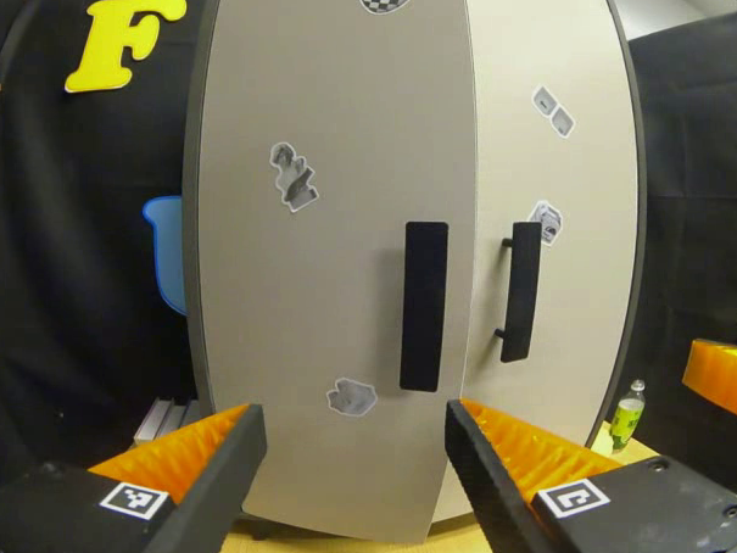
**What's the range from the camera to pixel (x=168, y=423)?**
Depth: 567 mm.

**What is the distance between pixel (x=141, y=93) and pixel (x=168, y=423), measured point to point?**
Somewhere around 822 mm.

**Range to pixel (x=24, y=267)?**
Somewhere near 648 mm.

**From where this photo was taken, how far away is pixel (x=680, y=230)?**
Estimated at 794 mm.

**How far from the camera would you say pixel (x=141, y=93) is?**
Close to 719 mm.

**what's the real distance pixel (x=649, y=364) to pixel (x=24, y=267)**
About 1621 mm.

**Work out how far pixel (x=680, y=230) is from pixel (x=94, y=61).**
Roughly 1597 mm.

